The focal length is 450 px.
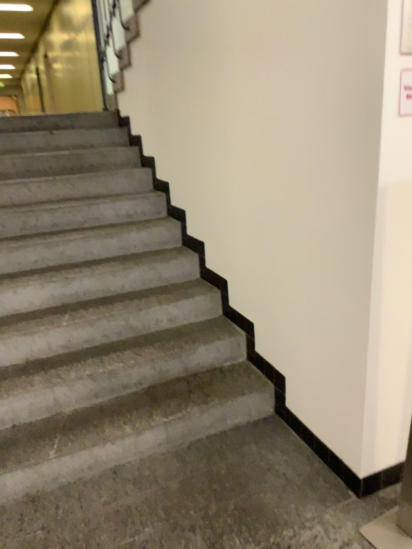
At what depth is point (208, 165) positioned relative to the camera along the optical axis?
256cm

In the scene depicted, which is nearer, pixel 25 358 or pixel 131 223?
pixel 25 358

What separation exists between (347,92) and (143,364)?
1567 mm

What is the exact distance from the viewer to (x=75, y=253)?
288cm

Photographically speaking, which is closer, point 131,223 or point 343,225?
point 343,225

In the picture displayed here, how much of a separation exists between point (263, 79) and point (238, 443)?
5.31 feet

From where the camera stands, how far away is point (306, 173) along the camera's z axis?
1.73m

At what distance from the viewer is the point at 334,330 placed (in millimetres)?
1737

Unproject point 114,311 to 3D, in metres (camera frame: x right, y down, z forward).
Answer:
(-0.52, 0.24, 2.59)

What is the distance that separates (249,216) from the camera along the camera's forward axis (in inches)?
87.7

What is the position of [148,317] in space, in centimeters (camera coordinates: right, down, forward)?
(-32, 28, 258)

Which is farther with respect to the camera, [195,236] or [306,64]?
[195,236]

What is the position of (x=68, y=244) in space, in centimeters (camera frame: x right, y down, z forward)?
(-88, -16, 293)

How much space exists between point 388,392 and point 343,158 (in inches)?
34.0

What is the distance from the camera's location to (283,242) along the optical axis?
6.48 feet

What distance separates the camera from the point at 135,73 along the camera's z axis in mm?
3535

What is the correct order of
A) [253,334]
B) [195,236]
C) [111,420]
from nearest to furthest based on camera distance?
[111,420] → [253,334] → [195,236]

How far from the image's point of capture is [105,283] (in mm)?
2732

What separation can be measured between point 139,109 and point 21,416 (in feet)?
8.03

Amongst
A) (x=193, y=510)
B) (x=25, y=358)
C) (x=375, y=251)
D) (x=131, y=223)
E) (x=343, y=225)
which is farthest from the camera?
(x=131, y=223)

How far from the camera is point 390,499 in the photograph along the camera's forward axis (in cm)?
175

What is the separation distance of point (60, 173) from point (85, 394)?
6.49 ft

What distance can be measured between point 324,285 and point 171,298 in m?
1.18
